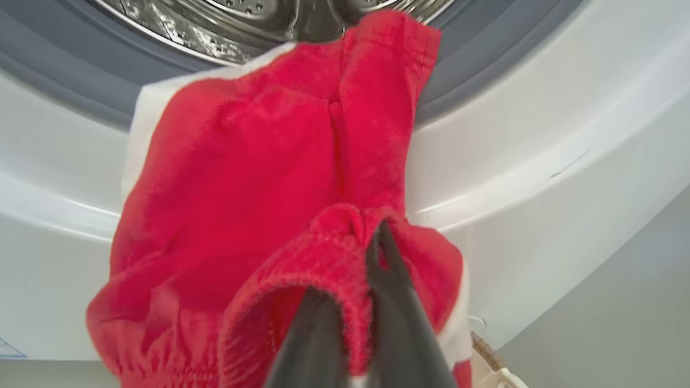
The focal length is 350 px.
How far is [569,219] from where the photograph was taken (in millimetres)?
222

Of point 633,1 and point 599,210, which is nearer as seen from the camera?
point 633,1

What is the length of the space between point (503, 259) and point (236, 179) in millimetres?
199

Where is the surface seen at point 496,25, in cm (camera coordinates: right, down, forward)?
(6.9, -7.7, 15.2)

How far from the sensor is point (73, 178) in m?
0.187

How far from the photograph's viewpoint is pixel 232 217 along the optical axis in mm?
172

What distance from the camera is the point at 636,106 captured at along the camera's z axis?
0.544 feet

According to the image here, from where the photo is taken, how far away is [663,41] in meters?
0.148

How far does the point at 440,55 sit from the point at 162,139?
13.9cm

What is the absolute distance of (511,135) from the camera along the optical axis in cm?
18.5

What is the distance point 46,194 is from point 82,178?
0.025 m

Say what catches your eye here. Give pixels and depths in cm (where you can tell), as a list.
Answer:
- grey rubber ring (48, 59)
- clothes (261, 207): 17.2 cm
- washing machine (578, 101): 17.1 cm

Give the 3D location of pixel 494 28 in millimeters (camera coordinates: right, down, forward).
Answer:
(68, -76, 153)

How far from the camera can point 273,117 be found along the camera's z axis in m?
0.160

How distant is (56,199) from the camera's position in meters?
0.193

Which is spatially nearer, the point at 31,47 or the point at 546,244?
the point at 31,47

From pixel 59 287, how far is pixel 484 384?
0.338 meters
